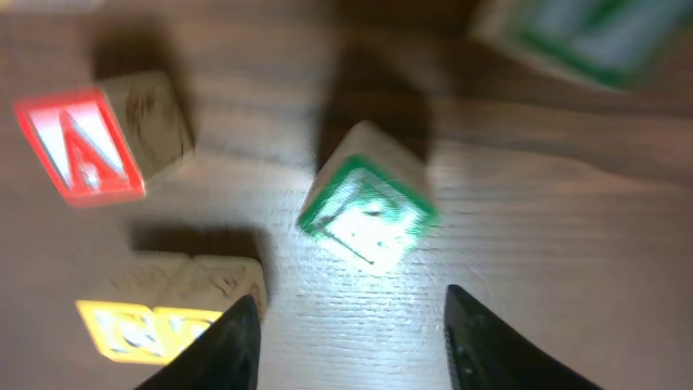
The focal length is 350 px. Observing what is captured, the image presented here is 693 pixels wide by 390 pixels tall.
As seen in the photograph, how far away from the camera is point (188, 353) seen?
0.216ft

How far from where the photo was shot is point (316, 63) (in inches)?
4.26

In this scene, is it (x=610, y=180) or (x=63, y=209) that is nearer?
(x=610, y=180)

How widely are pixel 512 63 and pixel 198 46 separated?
0.096m

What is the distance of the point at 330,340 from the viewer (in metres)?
0.162

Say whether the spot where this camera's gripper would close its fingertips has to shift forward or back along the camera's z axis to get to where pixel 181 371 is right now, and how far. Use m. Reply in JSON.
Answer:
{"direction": "back", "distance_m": 0.034}

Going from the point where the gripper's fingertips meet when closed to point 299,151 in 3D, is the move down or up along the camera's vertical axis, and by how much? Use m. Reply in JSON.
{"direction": "up", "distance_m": 0.049}

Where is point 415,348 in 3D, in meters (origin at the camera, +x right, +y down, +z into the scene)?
(0.033, 0.070, 0.158)

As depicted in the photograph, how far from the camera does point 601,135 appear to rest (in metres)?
0.108

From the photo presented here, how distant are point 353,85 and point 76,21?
9.1cm

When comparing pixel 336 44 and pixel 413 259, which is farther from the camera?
pixel 413 259

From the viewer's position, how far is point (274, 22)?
104 millimetres

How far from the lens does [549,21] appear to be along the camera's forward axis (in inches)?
2.77

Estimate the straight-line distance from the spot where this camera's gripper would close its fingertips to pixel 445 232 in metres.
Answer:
0.056

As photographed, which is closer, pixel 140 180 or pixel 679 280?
pixel 140 180

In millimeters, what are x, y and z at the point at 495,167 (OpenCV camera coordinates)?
(51, -9, 117)

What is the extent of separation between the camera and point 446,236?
0.131 m

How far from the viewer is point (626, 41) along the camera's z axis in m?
0.070

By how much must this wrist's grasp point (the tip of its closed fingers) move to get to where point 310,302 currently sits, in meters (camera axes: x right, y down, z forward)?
(-0.014, 0.013, 0.059)

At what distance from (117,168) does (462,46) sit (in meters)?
0.105

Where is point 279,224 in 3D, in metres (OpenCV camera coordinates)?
(-0.025, 0.012, 0.137)

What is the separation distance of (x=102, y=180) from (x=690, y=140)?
6.90 inches

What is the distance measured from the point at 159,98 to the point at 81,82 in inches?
1.37

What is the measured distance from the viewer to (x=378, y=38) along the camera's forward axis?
103 mm

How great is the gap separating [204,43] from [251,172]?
0.147 feet
